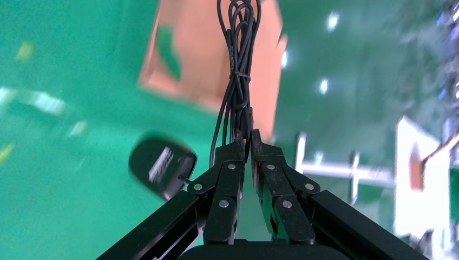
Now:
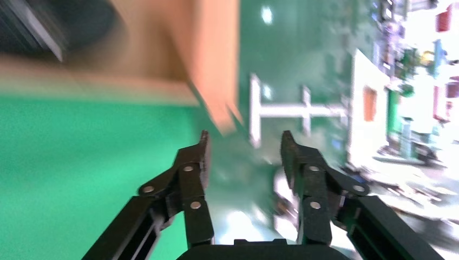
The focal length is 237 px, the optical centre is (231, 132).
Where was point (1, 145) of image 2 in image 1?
[161, 126]
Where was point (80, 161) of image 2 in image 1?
[185, 143]
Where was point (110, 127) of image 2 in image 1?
[202, 131]
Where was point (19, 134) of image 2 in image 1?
[167, 123]
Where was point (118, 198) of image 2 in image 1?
[197, 171]
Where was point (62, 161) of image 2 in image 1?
[179, 141]
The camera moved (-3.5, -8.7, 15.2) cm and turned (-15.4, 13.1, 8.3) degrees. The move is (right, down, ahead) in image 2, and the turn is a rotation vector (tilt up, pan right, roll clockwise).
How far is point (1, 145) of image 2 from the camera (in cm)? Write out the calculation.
Same point in image 1: (161, 126)
Lens distortion: small
Without the rotation = (161, 126) rotated by (15.4, -13.1, -8.3) degrees = (87, 72)
Shift in x = 87 - 1 = 86 px
Pixels from centre = 87 - 231 = -144 px
Depth = (focal length * move right - pixels from centre * move ahead) / shift = (237 * (-3.5) - (-144) * 15.2) / 86 = (-829.5 - (-2188.8)) / 86 = 1359.3 / 86 = 15.8 cm
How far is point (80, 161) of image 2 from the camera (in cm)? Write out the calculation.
Same point in image 1: (185, 143)
Lens distortion: small
Without the rotation = (185, 143) rotated by (15.4, -13.1, -8.3) degrees = (121, 88)
Shift in y = 88 - 161 = -73 px
Pixels from centre = 88 - 132 = -44 px
Depth = (focal length * move down - pixels from centre * move ahead) / shift = (237 * (-8.7) - (-44) * 15.2) / (-73) = (-2061.9 - (-668.8)) / (-73) = -1393.1 / (-73) = 19.1 cm
